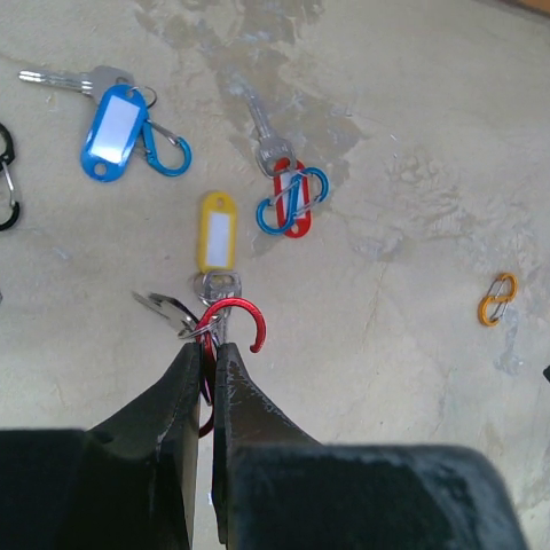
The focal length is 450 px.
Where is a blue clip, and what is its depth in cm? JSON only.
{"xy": [295, 183], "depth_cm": 26.4}
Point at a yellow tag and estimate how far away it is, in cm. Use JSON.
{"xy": [215, 252], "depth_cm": 24.8}
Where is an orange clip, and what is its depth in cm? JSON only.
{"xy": [499, 298], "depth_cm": 35.5}
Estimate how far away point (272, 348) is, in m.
0.266
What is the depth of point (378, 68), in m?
0.306
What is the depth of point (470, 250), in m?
0.346
